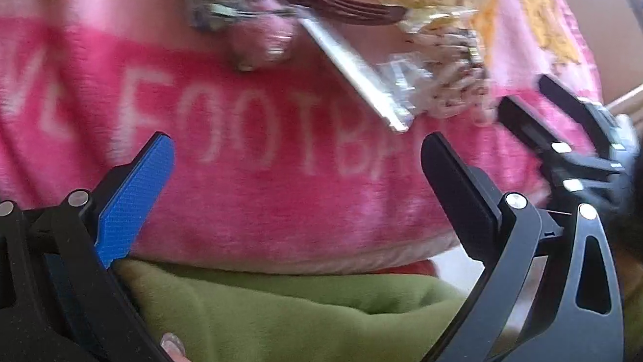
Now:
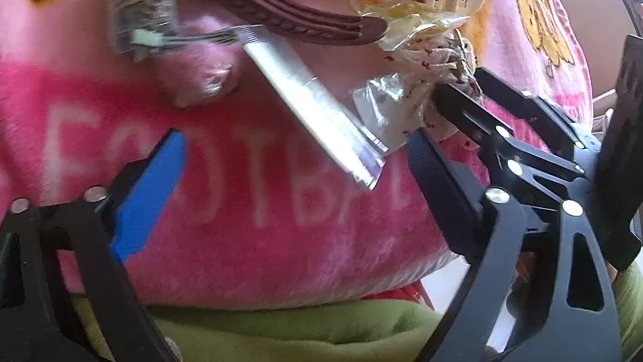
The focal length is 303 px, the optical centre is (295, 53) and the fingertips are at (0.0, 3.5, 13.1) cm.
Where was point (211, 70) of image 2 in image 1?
[277, 35]
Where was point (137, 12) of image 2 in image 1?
out of view
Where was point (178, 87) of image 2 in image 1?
[248, 49]
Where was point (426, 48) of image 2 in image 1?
[439, 34]
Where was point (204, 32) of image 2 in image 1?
[268, 9]
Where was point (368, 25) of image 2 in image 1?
[394, 11]
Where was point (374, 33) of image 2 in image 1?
[399, 17]
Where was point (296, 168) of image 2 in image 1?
[339, 126]
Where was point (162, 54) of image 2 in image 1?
[236, 23]
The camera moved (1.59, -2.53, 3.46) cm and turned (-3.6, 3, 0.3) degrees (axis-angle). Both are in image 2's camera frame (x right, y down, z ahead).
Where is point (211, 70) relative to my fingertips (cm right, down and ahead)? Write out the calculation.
Match in image 1: (277, 35)
Lens distortion: small
With the camera's turn undone = (277, 35) rotated by (3.6, -3, -0.3) degrees = (261, 16)
Shift in y = 16 − 70 = -54 px
Pixels from centre = 16 − 53 = -37 px
Depth = (focal length × move down − pixels from centre × move ahead) ÷ shift = (303 × (-2.53) − (-37) × 3.46) ÷ (-54) = (-766.59 − (-128.02)) ÷ (-54) = -638.57 ÷ (-54) = 11.8 cm
Right of the camera = (x − centre x) × depth ÷ focal length = (211 − 295) × 11.8 ÷ 303 = -3.3 cm
Down from the camera = (y − centre y) × depth ÷ focal length = (70 − 53) × 11.8 ÷ 303 = 0.7 cm
From the fingertips = (right, down, depth) − fingertips = (-3.3, 0.7, 11.8) − (0.0, 3.5, 13.1) = (-3.3, -2.8, -1.3) cm
Would closing now pinch that exact spot? no
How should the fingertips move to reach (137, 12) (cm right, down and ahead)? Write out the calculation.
Match in image 1: out of view, so can't triangulate
Depth ≈ 12.1 cm
Right of the camera ≈ -7.0 cm
Down from the camera ≈ -1.9 cm
From the fingertips = (right, down, depth) − fingertips = (-7.0, -1.9, 12.1) − (0.0, 3.5, 13.1) = (-7.0, -5.4, -1.0) cm
Would closing now pinch that exact spot? no
